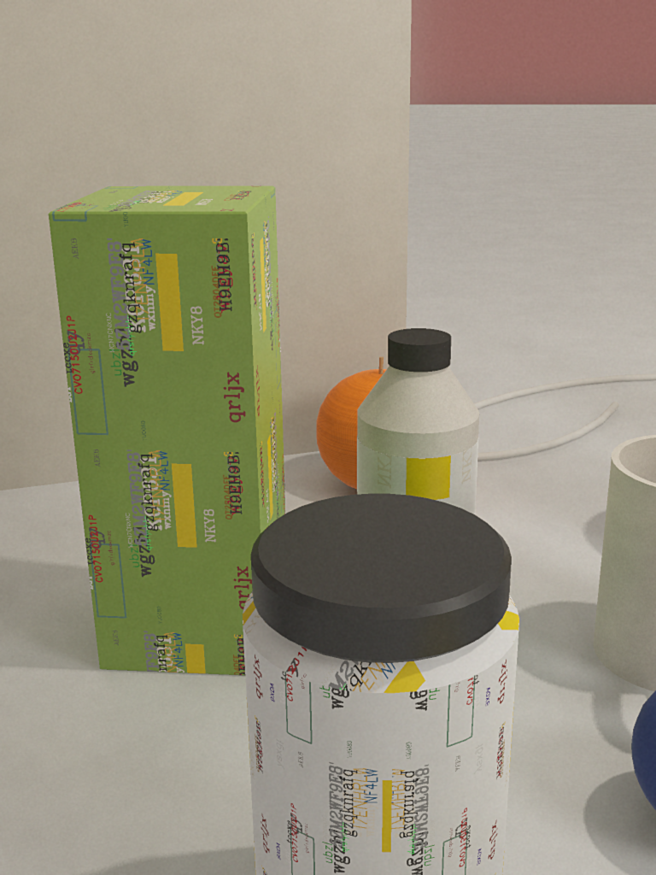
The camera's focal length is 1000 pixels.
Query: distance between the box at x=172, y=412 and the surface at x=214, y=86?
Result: 263 mm
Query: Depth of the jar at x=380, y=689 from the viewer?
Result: 234 mm
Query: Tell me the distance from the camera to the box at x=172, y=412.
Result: 387 mm
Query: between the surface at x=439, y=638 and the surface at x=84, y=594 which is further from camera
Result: the surface at x=84, y=594
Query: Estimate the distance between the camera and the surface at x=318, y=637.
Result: 236 mm
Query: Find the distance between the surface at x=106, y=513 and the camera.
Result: 406 mm
